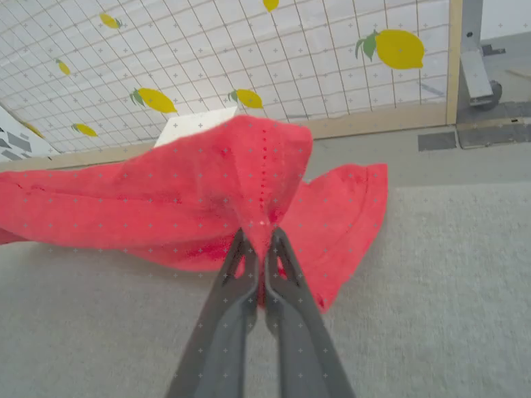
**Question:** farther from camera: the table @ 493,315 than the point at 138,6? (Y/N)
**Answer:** N

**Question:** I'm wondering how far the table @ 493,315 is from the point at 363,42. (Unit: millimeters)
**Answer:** 582 millimeters

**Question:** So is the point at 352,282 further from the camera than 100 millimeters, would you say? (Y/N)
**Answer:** Y

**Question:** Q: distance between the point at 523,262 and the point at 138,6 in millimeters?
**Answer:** 767 millimeters

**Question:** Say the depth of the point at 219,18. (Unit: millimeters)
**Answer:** 667 millimeters

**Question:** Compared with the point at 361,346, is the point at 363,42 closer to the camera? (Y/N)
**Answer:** N

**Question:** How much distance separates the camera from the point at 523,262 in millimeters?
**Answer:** 209 millimeters

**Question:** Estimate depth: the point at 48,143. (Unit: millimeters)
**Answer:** 1190 millimeters

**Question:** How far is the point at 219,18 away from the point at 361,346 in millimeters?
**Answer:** 662 millimeters

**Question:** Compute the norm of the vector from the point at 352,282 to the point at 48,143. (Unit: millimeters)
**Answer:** 1313 millimeters

